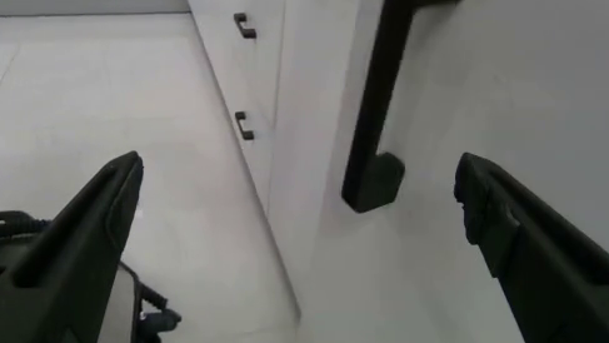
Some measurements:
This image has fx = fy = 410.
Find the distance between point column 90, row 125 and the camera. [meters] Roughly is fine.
1.21 m

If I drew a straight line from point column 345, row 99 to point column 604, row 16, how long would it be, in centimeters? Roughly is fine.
25 cm

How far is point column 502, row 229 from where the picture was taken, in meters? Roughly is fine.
0.10 m

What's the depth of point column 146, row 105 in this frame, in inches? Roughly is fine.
51 in

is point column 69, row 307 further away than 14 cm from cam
No

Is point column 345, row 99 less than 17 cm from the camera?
No

